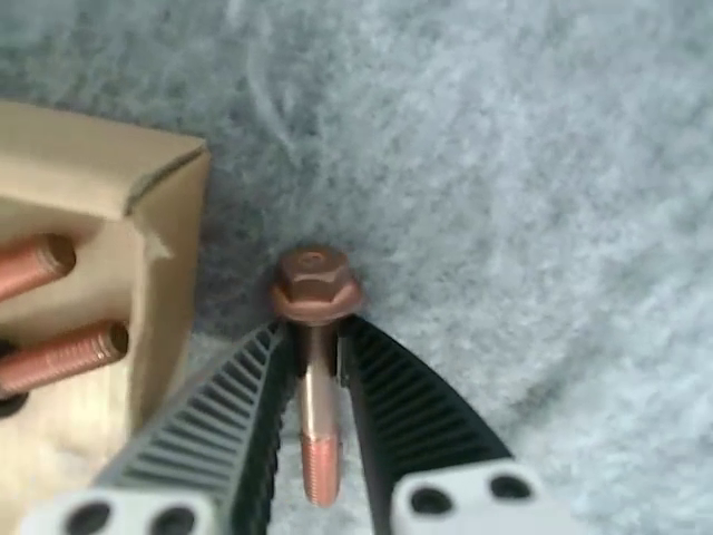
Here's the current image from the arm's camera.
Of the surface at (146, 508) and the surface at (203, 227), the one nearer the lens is the surface at (146, 508).
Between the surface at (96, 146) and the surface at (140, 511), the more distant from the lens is the surface at (96, 146).
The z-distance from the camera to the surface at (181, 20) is 4.3in.
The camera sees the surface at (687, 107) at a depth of 4.4in.
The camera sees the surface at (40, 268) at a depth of 4.4in.
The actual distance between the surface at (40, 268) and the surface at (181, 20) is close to 2.5in.
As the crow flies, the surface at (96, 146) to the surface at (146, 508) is 2.8in.
